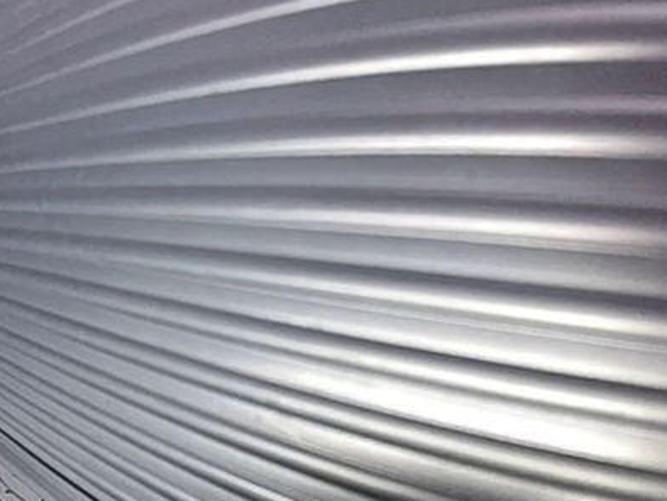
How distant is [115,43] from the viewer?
4.8 cm

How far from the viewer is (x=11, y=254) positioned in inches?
2.65

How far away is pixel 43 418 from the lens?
70 millimetres

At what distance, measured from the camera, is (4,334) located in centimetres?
7.3

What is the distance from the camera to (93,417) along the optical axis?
0.062m

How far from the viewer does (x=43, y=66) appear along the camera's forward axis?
5.6 cm

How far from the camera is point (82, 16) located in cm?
5.1

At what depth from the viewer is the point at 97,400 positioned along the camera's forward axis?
0.060 metres

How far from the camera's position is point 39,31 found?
0.056 m
